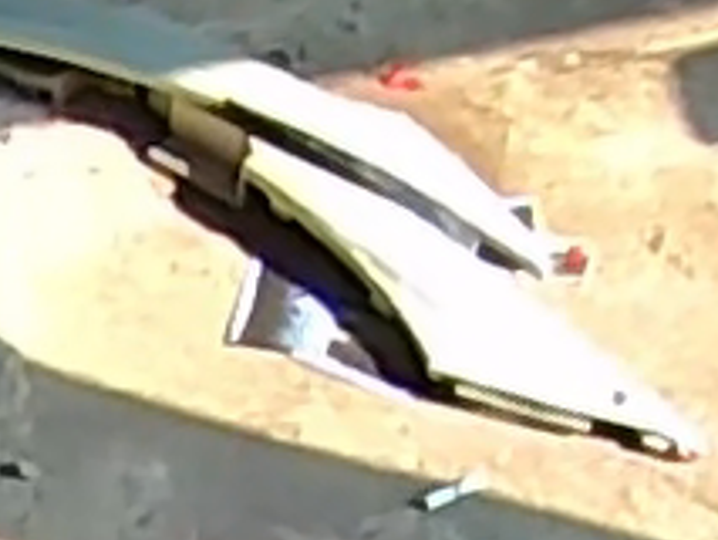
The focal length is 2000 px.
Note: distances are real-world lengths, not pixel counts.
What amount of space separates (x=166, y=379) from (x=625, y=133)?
40.0 cm

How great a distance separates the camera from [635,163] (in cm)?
137.4

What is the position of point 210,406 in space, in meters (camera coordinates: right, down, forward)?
(-0.086, 0.079, 1.161)

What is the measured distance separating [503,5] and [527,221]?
0.805ft

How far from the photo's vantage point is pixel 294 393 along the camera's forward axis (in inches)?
46.28

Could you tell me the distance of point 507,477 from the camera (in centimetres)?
112.8

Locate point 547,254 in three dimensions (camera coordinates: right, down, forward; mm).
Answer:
(118, -9, 1283)

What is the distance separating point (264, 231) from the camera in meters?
1.26

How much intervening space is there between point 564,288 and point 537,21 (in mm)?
294

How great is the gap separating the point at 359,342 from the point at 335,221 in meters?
0.09

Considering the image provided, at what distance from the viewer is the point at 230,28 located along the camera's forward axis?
56.70 inches

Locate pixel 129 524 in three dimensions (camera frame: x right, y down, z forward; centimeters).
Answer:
(-12.5, 13.9, 108.3)

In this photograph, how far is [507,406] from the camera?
3.859ft

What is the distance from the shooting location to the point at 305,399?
1.17 metres

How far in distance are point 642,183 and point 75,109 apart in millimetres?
383

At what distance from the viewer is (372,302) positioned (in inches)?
47.98

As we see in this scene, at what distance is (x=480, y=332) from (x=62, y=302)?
0.25 m

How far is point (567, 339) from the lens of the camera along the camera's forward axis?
1222mm
